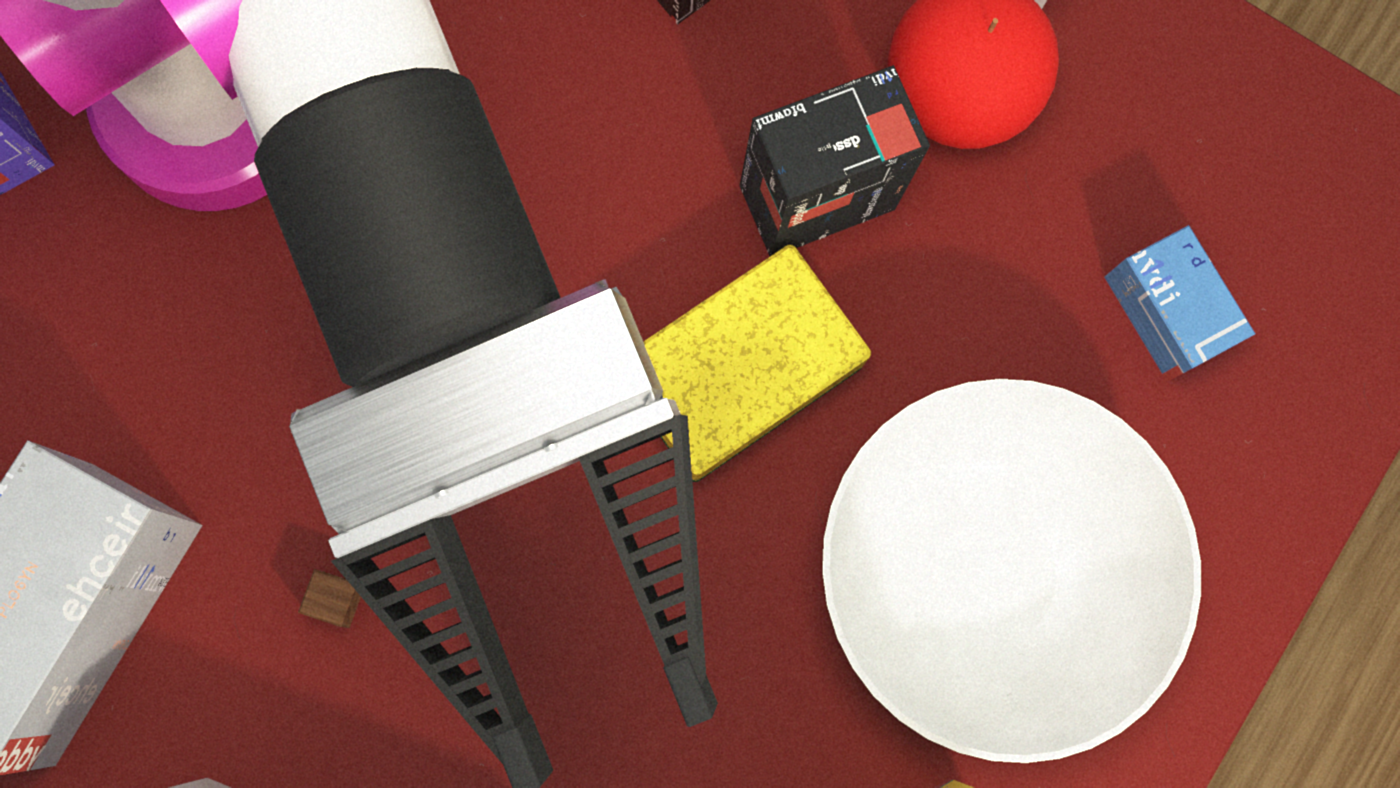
Could you figure out which of the surface at (530, 235) and the sponge at pixel (753, 357) is farther away?

The sponge at pixel (753, 357).

Is the box at pixel (831, 160) nearer to the camera than the surface at (1269, 688), or the other way round?

The box at pixel (831, 160).

What's the 3D distance the sponge at pixel (753, 357) to the bowl at pixel (1011, 570), in millimetres?

Approximately 162 mm.

